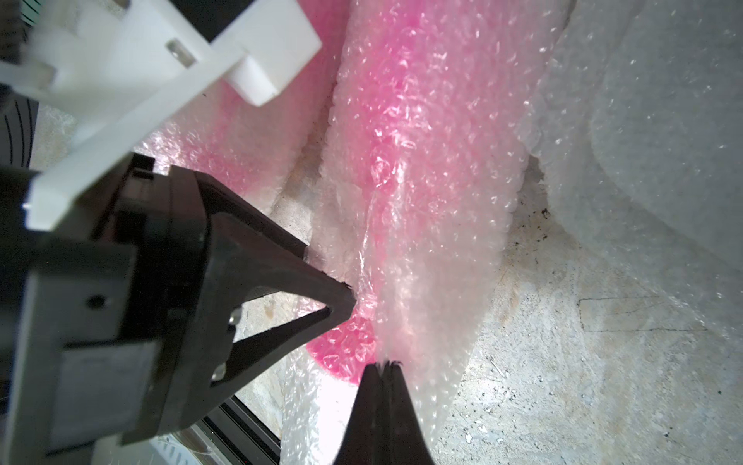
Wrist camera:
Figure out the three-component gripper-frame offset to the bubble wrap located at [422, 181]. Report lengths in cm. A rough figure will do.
right by 2, up by 5, forward by 5
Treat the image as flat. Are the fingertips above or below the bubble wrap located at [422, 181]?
below
